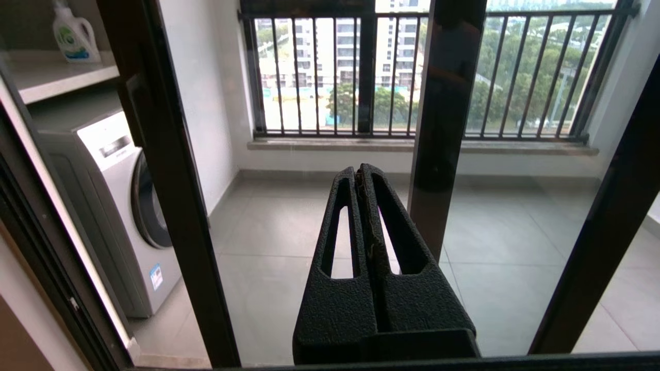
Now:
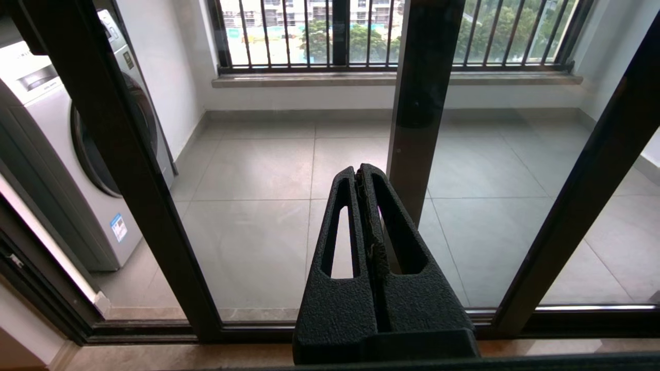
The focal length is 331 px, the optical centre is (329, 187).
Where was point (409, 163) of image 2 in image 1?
[424, 226]
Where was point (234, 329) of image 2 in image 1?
out of view
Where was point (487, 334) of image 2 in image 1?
out of view
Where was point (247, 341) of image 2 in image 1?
out of view
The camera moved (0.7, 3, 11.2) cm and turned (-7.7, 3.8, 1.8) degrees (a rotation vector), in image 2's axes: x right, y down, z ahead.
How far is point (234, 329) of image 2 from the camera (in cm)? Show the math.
Match in image 1: out of view, so can't triangulate
Depth ≈ 103.3 cm
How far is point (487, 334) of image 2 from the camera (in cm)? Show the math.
Match in image 1: out of view, so can't triangulate
Depth ≈ 108.5 cm
